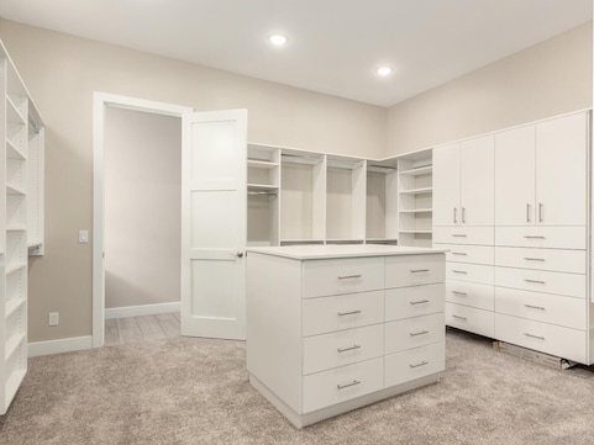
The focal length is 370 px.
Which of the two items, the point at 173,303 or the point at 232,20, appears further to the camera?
the point at 173,303

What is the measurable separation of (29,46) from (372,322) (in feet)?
12.4

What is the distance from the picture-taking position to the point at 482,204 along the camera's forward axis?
11.4ft

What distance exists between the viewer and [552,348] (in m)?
2.88

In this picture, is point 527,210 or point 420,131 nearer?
point 527,210

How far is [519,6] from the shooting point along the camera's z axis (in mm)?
2884

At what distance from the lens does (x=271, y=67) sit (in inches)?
165

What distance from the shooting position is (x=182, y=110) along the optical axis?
4.00 meters

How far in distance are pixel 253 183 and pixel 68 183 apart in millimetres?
1888

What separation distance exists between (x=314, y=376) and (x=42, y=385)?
2.03 m

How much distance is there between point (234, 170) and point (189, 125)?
698 millimetres

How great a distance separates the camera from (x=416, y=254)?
2.43 meters

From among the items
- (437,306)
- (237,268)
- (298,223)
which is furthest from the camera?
(298,223)

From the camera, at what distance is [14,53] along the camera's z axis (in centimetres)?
334

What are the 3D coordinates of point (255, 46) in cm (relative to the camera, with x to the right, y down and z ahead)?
(-41, -179, 371)

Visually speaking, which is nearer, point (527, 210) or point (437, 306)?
point (437, 306)

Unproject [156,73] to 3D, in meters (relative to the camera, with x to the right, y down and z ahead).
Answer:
(-1.46, -1.56, 3.90)

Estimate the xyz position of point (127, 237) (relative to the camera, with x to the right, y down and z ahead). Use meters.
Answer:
(-2.23, 0.19, 5.02)

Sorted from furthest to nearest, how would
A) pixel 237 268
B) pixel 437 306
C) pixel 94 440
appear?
pixel 237 268 > pixel 437 306 > pixel 94 440

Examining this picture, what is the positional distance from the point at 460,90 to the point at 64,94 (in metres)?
4.22

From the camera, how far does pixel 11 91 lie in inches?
104

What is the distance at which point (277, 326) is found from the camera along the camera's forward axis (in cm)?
228

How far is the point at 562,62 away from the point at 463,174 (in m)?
1.32
